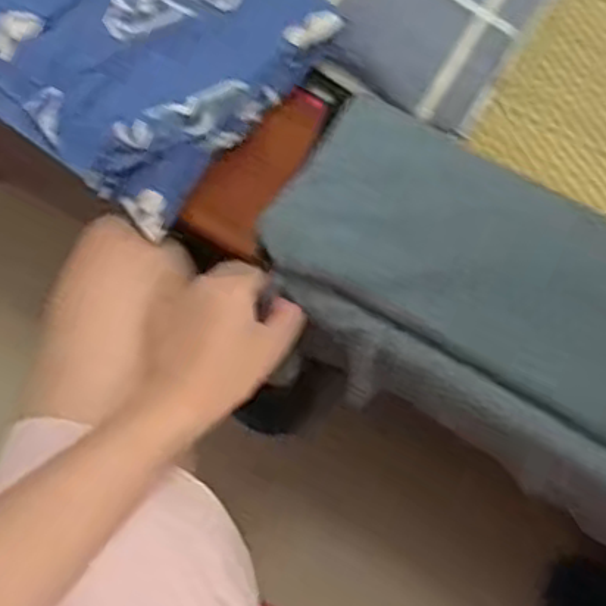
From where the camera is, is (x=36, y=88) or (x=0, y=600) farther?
(x=36, y=88)

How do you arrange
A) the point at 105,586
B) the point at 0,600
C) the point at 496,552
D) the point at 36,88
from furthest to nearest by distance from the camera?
1. the point at 496,552
2. the point at 36,88
3. the point at 105,586
4. the point at 0,600

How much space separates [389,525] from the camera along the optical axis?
3.513ft

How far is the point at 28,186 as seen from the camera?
1224 millimetres

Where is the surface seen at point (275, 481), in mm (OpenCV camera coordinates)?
(-32, 206, 1079)

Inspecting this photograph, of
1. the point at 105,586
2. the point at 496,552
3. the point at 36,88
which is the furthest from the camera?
the point at 496,552

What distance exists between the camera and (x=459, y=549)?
1.048 meters

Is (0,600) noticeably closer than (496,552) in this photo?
Yes

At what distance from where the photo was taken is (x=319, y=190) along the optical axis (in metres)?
0.566

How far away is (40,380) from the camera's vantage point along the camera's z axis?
557 mm

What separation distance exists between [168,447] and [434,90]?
298 millimetres

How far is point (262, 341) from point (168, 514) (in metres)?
0.111

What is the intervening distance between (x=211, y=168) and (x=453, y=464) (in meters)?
0.575

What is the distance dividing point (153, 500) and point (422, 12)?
0.374 metres

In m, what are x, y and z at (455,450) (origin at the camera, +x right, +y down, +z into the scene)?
(0.175, 0.165, 1.041)

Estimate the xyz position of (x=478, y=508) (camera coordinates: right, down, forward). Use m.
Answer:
(0.200, 0.228, 1.039)

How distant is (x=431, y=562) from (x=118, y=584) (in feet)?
2.089

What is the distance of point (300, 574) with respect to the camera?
108.9 cm

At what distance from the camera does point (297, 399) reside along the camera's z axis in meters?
1.057

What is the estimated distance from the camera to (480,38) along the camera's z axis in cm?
61.2

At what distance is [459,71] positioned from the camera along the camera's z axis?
609mm

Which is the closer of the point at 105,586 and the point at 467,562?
the point at 105,586

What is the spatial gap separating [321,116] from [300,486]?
0.585 metres
